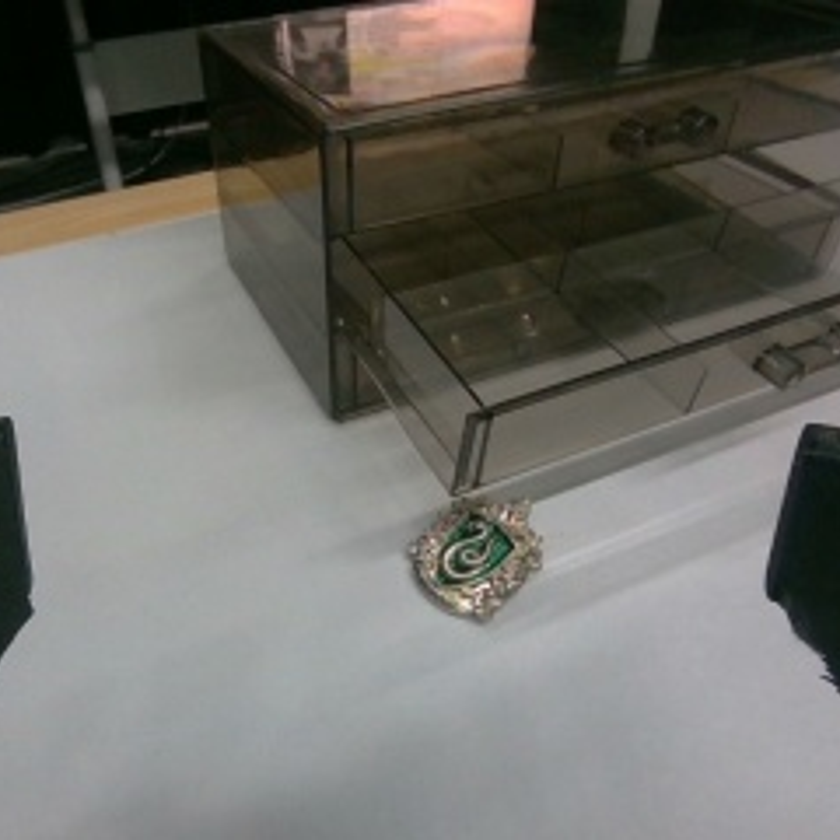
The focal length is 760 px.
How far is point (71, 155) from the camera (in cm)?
204.3
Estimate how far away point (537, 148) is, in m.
0.23
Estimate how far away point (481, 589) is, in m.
0.21
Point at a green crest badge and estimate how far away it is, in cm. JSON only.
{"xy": [477, 554], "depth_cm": 21.7}
